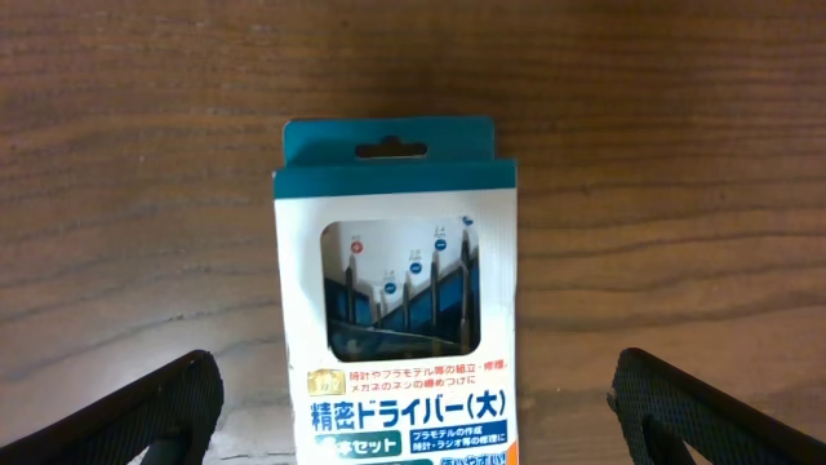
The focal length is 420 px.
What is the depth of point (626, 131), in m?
0.156
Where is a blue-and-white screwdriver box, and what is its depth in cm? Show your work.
Pixel: (396, 186)
Endpoints: (282, 293), (514, 289)
Span in the image = √((514 - 282)² + (293 - 289)²) = 232 px
Real span ≈ 7.3 cm
Distance from the camera = focal length · real span / span in the image = 420 · 7.3 / 232 = 13.2 cm
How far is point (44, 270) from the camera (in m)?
0.143
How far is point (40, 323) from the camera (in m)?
0.145
